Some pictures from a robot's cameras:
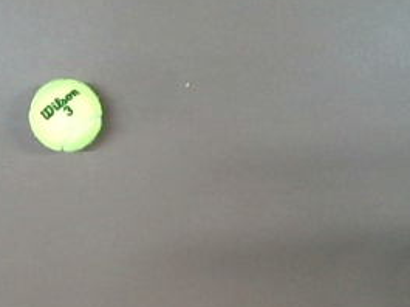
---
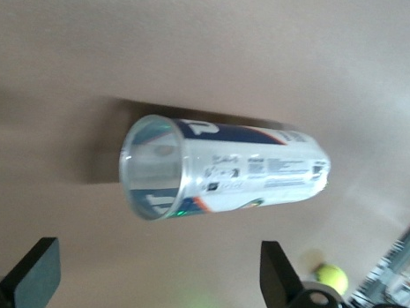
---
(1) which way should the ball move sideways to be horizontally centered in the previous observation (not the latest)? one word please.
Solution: right
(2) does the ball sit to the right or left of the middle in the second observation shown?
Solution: right
